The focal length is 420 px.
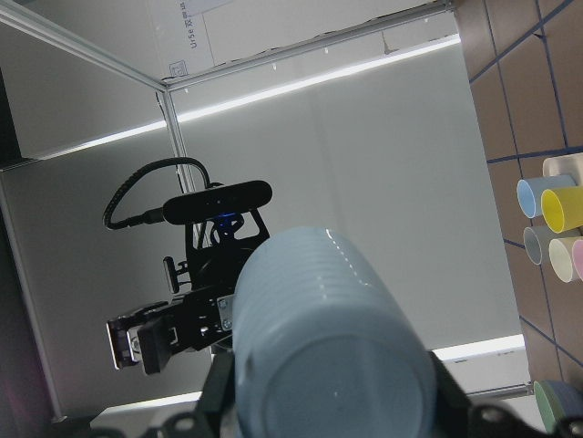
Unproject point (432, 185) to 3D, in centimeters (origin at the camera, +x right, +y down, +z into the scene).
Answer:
(77.0, -18.5, 235.1)

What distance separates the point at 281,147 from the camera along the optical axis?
7.997 ft

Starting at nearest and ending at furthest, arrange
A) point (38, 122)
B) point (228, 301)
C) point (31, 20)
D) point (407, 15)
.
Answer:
point (228, 301)
point (31, 20)
point (407, 15)
point (38, 122)

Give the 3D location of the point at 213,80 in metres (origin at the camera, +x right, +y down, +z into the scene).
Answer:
(-0.252, -0.437, 1.340)

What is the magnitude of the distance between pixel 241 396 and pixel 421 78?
241.7 cm

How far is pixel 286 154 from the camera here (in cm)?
244.0

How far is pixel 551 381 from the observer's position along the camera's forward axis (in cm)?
101.3

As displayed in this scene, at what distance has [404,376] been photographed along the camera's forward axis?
11.4 cm

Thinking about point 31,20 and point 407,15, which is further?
point 407,15

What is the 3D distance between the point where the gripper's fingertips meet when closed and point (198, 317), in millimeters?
133

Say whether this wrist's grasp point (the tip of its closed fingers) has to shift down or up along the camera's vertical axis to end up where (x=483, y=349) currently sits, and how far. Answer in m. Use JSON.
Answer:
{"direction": "down", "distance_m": 0.654}

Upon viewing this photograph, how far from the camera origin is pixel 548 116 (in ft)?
2.710

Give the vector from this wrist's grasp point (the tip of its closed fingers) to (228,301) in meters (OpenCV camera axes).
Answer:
(-0.054, -0.005, 0.111)

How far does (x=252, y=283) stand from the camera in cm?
15.7

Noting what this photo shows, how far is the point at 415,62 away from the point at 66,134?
2.078 metres

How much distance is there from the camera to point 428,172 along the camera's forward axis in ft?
7.694

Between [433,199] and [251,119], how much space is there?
1.121 metres

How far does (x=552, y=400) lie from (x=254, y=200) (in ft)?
3.190

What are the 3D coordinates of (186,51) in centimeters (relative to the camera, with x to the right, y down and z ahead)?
(-62.0, -96.9, 245.3)

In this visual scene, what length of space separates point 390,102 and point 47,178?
83.10 inches

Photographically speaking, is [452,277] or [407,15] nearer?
[407,15]

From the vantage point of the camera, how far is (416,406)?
0.379 ft

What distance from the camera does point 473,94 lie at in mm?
1228

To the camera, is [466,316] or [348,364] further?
[466,316]

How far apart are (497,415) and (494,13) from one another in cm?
107.7

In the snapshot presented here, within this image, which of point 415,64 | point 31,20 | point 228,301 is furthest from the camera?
point 415,64

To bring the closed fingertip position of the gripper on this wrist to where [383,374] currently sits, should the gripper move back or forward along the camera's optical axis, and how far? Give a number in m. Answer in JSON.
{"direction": "back", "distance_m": 0.047}
